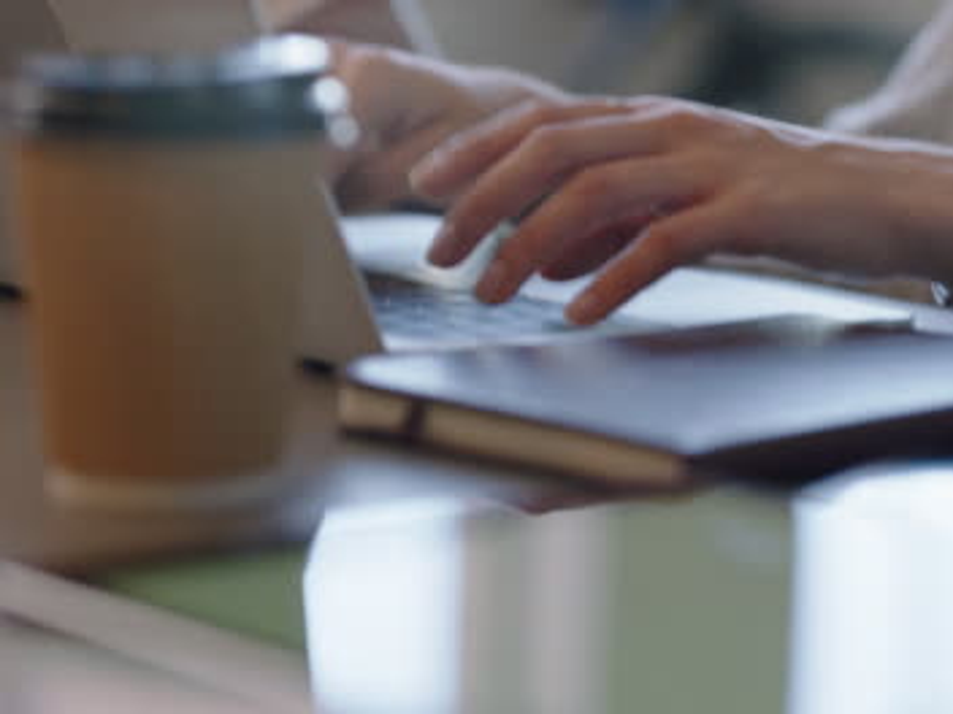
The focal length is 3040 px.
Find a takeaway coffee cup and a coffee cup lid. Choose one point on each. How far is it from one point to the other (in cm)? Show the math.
Takeaway coffee cup: pixel (169, 266), depth ~ 81.2 cm
Coffee cup lid: pixel (182, 93), depth ~ 80.0 cm
Difference across the image ~ 4.6 cm
Depth difference = 81.2 - 80.0 = 1.2 cm
Distance = sqrt(difference across the image**2 + depth difference**2) = sqrt(4.6**2 + 1.2**2) = 4.8 cm
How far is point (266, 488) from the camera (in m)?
0.84
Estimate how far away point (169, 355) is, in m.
0.81
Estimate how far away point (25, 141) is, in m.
0.82
